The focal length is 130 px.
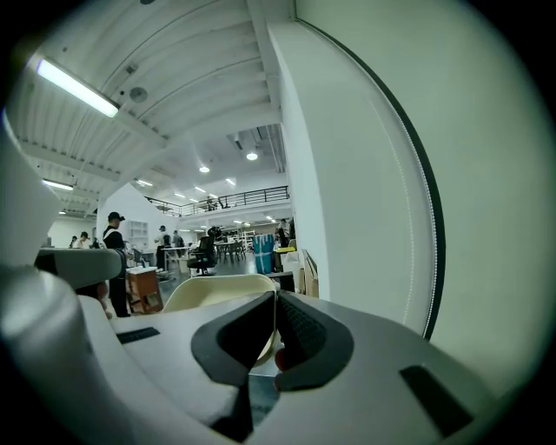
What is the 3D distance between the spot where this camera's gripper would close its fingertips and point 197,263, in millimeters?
2880

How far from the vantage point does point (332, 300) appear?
0.186 metres

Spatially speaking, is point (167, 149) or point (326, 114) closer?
point (326, 114)

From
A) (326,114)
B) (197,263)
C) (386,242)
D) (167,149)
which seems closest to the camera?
(386,242)

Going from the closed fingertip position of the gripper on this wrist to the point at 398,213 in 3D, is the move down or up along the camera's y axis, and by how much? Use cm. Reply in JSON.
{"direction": "up", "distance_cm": 7.1}

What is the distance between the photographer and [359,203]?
0.194m

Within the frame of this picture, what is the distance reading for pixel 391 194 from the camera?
187 millimetres

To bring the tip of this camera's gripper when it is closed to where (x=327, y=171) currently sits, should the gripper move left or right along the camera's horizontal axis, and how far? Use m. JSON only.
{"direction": "right", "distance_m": 0.092}

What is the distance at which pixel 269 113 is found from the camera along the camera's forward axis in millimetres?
1465

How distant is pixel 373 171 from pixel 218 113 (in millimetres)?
2178

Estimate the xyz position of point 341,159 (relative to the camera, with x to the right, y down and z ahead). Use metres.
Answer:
(0.114, -0.114, 0.204)

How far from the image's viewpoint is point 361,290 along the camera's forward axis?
7.14 inches

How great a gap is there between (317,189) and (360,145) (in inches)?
5.10

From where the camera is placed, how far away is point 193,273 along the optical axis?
8.524 feet

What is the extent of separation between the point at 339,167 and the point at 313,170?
0.046m

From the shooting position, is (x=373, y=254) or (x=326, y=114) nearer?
(x=373, y=254)

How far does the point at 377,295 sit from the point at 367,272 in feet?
0.173

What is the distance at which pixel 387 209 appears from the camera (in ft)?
0.612

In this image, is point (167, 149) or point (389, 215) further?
point (167, 149)

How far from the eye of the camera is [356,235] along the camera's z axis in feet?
0.626

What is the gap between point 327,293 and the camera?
19.8 cm

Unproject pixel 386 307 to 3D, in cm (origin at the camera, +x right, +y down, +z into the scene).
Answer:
(19.8, 15.3, 17.0)

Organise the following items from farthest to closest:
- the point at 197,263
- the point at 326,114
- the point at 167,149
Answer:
the point at 197,263 → the point at 167,149 → the point at 326,114

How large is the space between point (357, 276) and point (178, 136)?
260.4 centimetres

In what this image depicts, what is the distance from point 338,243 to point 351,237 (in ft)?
0.079

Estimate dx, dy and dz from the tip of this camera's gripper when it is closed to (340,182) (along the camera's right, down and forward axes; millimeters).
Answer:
(114, -121, 94)

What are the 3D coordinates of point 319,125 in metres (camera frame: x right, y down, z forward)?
(0.082, -0.193, 0.215)
